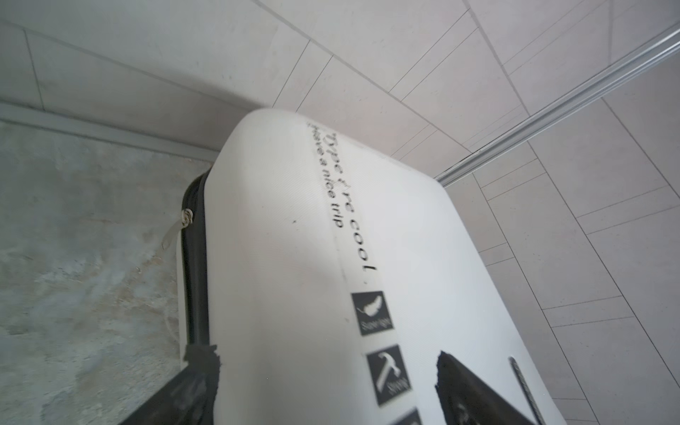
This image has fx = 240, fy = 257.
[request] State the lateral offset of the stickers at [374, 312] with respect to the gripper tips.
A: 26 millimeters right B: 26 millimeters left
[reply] A
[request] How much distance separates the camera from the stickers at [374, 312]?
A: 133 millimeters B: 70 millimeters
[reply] A
